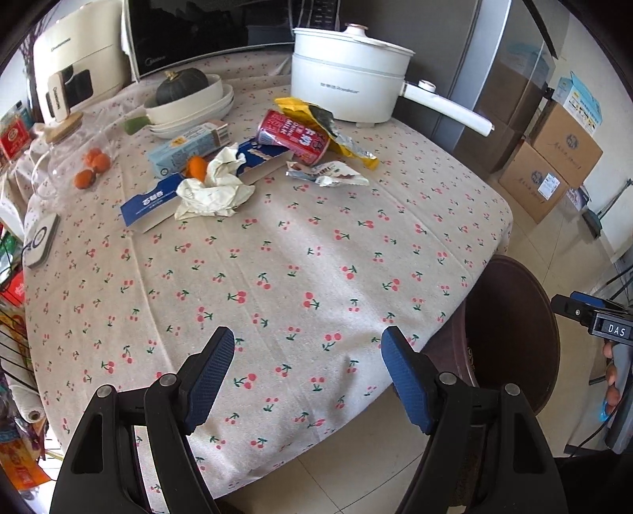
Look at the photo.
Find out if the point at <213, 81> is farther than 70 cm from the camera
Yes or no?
no
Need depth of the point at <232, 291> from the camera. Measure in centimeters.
21.1 cm
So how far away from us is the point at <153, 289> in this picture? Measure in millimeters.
204 mm
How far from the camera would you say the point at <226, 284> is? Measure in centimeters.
21.5 cm
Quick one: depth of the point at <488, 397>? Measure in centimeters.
6.0 cm
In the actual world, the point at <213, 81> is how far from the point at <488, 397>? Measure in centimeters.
52.9 cm
